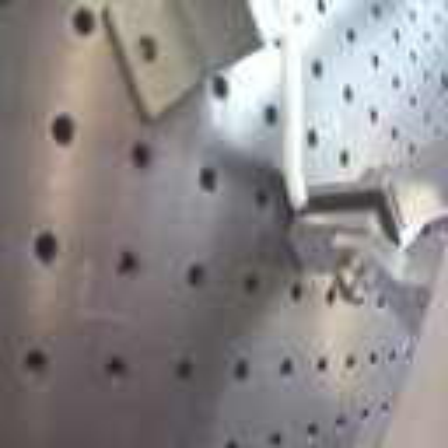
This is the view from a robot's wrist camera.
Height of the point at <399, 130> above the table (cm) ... 0
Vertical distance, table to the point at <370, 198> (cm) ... 4
